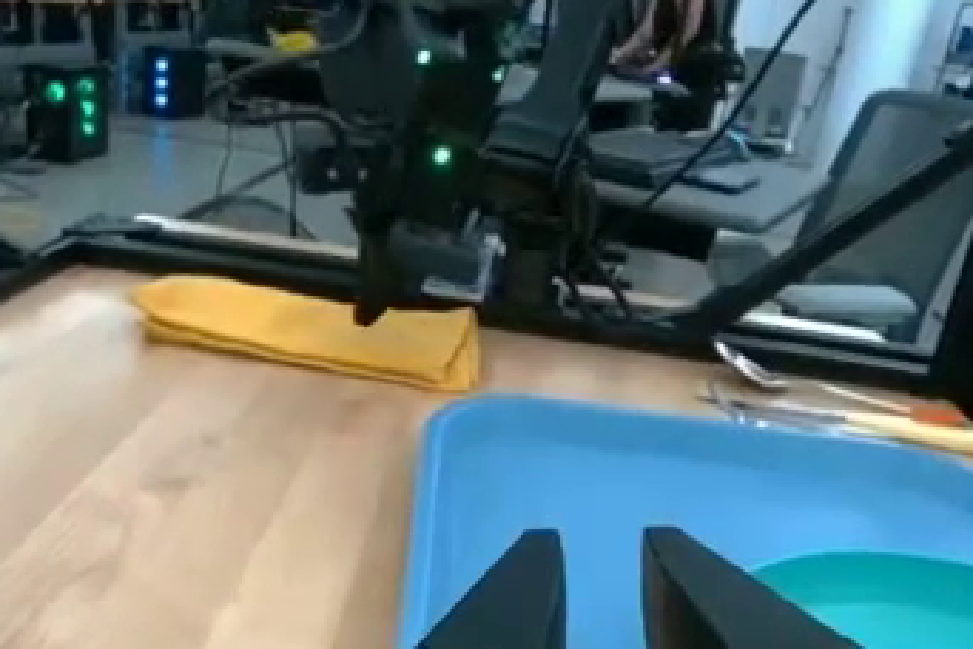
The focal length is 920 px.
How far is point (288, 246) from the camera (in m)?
0.817
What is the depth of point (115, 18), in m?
4.453
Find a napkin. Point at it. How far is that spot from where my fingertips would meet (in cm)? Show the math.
Where the fingertips would meet: pixel (593, 558), depth ≈ 11.0 cm
Napkin: pixel (274, 325), depth ≈ 64.2 cm
Forward = object depth - fingertip depth = 64.2 - 11.0 = 53.2 cm
Right of the fingertips ≈ -17.3 cm
Down from the fingertips ≈ -6.9 cm
Total distance = √(forward² + right² + down²) = √(53.2² + (-17.3)² + (-6.9)²) = 56.4 cm
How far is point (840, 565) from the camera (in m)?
0.401
